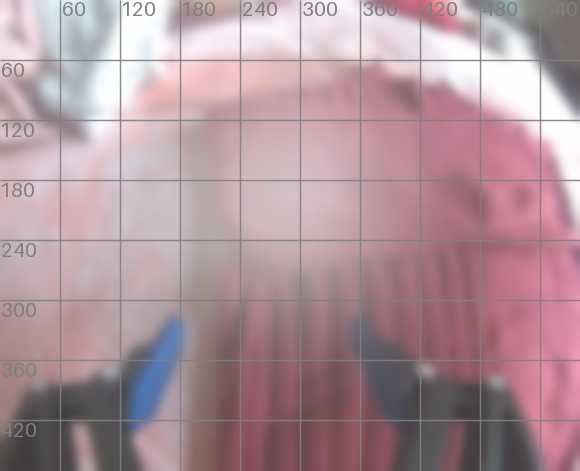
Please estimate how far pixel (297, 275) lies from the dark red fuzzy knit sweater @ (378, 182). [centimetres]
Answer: 9.7 cm.
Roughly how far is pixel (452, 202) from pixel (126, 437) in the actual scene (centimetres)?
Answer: 25.4 cm.
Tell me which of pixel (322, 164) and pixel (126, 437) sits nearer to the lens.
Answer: Pixel (126, 437).
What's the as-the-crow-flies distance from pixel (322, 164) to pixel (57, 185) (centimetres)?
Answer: 29.9 cm.
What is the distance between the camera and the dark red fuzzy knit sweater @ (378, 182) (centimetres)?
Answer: 20.5 cm.
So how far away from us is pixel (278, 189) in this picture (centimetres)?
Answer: 20.0 cm.
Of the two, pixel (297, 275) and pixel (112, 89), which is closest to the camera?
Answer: Pixel (297, 275).
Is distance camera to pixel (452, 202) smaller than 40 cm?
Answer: Yes.
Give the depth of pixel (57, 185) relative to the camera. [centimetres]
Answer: 23.0 cm.
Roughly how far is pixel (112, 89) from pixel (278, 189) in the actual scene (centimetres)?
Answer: 23.7 cm.
